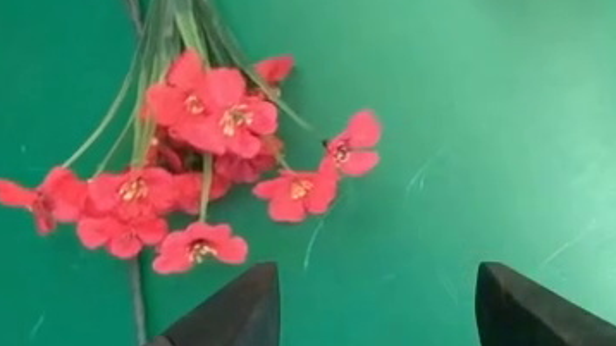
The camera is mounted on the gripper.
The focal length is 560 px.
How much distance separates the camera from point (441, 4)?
26.6 cm
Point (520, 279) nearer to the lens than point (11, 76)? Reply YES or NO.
YES
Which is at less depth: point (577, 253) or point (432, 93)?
point (577, 253)
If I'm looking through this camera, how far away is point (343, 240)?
24.8 cm
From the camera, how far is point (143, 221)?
23.6 cm
